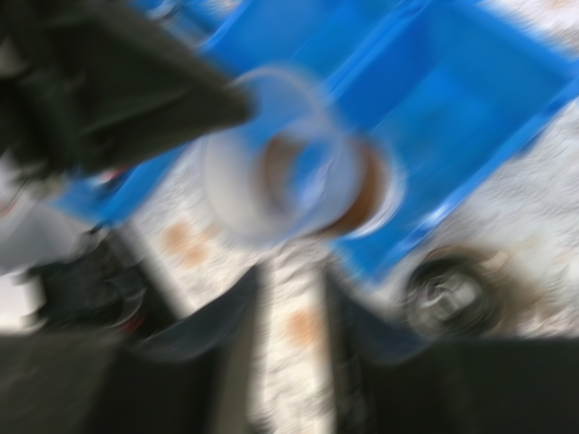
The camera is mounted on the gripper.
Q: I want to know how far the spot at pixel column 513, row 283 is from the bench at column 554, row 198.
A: Roughly 17.0 centimetres in a straight line.
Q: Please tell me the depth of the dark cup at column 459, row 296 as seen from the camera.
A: Depth: 29.5 centimetres.
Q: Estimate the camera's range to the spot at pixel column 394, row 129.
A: Maybe 42.7 centimetres.
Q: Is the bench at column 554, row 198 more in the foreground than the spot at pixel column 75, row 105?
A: no
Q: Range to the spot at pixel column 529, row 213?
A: The spot at pixel column 529, row 213 sits about 36.6 centimetres away.
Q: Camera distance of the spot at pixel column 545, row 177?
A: 36.6 centimetres.
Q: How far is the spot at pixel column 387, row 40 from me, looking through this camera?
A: Roughly 33.0 centimetres.
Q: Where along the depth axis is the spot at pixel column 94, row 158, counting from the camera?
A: 15.7 centimetres, roughly.
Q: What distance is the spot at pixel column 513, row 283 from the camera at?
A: I'd say 24.5 centimetres.
